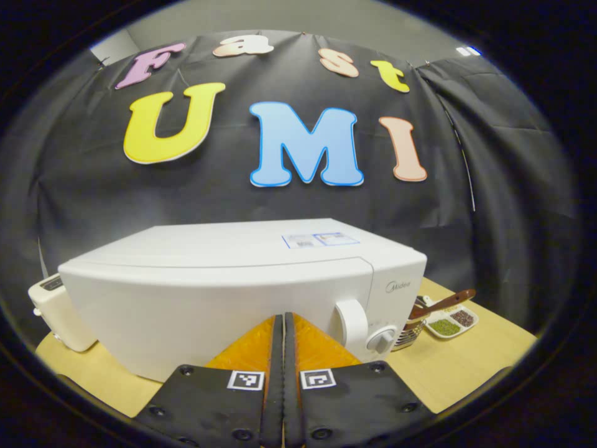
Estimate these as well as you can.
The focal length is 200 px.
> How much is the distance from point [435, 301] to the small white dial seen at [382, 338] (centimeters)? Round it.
~42 cm
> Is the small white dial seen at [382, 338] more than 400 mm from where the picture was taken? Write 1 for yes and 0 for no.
0
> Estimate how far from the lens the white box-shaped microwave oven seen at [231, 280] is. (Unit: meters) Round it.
Depth: 0.13 m.
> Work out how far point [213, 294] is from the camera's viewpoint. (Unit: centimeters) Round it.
It's roughly 13 cm from the lens.
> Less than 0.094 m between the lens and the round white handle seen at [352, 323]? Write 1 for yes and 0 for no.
0
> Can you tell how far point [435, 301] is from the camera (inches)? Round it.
I'd say 18 in.
